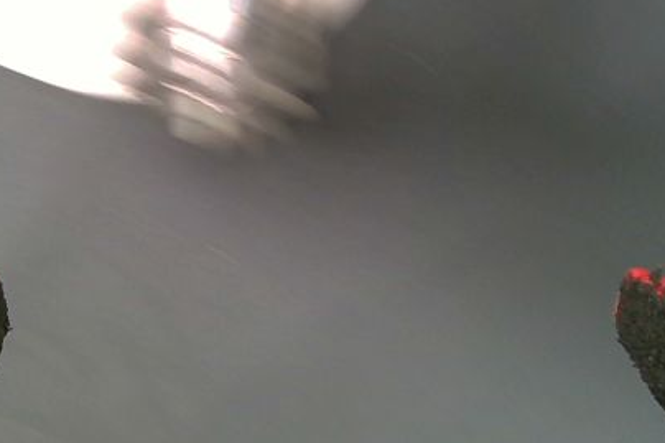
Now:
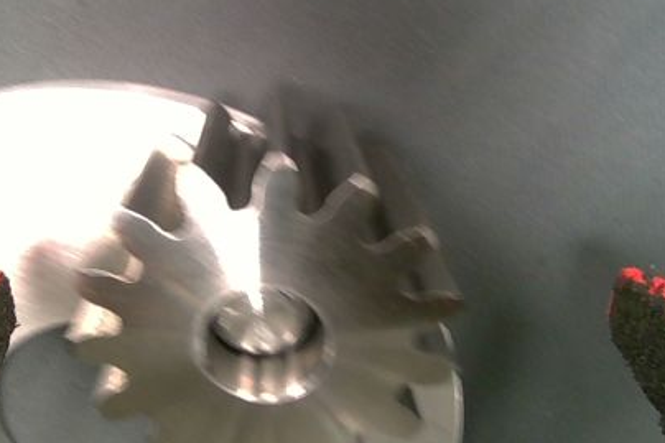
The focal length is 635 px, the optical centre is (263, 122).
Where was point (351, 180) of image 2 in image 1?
moved
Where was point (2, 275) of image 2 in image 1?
on the gripper
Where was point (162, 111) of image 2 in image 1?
out of view
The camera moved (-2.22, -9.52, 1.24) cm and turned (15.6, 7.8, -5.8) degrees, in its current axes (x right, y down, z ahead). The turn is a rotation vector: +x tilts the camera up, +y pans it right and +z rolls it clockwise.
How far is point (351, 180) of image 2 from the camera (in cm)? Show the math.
Match in image 1: it moved, so can't triangulate
Depth ≈ 7.9 cm
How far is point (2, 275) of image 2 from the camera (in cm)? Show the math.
Match in image 1: it moves with the camera, so can't triangulate
Depth ≈ 9.0 cm
